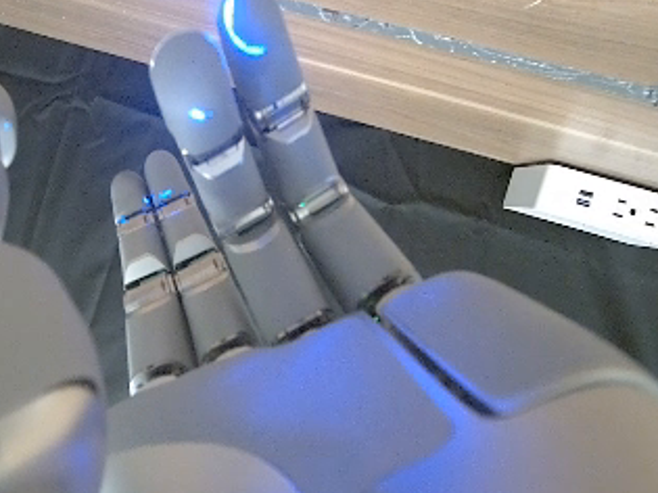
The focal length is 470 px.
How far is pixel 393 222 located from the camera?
56.4 cm

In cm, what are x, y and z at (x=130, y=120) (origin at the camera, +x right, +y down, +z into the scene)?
(-23.5, -13.8, 51.6)

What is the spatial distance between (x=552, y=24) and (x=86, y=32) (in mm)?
409

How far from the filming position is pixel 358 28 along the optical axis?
0.960ft

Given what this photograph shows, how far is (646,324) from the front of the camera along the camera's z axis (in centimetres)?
58.7

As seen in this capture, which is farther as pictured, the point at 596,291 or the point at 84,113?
the point at 596,291

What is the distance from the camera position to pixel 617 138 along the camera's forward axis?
401mm

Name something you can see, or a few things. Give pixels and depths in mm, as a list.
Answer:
- white power strip [604, 205]: 521 mm

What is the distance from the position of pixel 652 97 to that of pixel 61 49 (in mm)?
547

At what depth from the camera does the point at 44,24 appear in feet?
1.438

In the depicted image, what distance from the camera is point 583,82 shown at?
0.306 m

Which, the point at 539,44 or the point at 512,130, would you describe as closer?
the point at 539,44

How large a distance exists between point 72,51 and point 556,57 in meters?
0.493

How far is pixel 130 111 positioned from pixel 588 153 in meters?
0.453

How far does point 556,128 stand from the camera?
40.8 cm

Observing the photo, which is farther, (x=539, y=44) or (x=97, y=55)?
(x=97, y=55)

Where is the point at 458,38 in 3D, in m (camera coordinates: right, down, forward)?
(0.067, -0.106, 0.281)

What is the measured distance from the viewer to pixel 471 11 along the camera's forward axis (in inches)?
9.81
